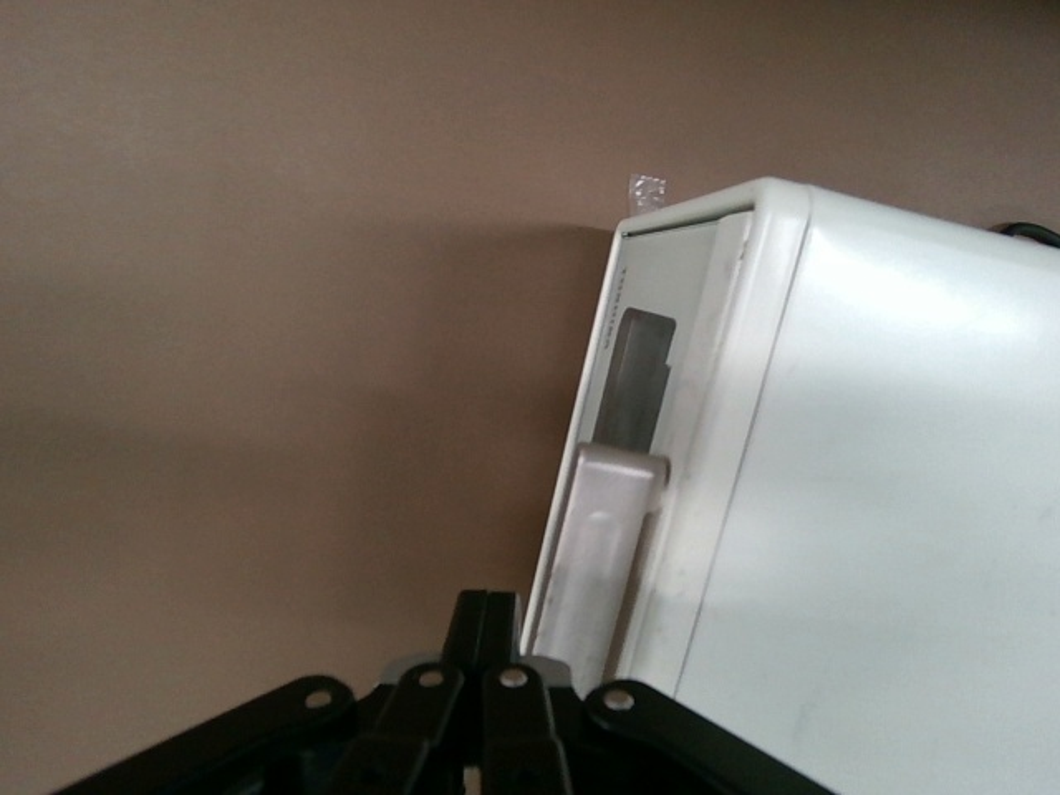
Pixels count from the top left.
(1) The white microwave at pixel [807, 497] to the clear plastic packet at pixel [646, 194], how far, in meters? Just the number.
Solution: 0.231
